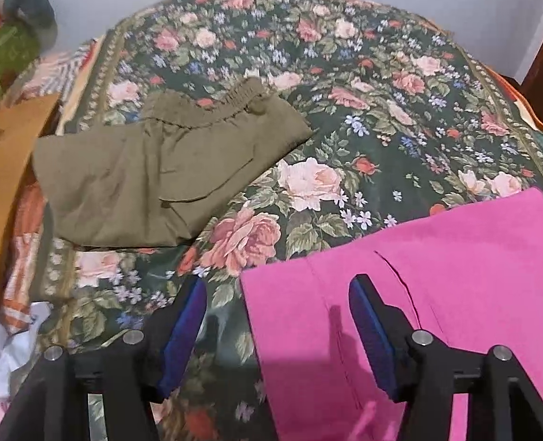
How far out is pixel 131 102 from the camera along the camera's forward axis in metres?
0.359

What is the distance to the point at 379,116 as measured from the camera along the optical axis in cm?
28.9

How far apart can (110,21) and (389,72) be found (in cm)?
132.8

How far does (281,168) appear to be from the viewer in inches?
9.55

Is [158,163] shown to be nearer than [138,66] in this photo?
Yes

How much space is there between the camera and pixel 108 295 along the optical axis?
241 mm

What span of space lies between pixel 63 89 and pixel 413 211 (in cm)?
73.0

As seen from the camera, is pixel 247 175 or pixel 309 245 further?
pixel 247 175

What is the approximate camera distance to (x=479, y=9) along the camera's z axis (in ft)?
3.410

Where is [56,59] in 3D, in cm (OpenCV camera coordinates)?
(-63.0, -45.7, 57.3)

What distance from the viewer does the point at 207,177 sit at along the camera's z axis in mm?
298

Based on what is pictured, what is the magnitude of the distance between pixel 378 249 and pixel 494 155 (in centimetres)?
27.0

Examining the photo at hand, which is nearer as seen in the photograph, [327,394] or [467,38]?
[327,394]

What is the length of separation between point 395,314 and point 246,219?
150mm

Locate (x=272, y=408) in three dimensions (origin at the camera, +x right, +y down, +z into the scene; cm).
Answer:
(0.0, 9.4, 12.3)

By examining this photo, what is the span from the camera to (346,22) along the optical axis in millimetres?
448

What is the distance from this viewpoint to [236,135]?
1.065 ft
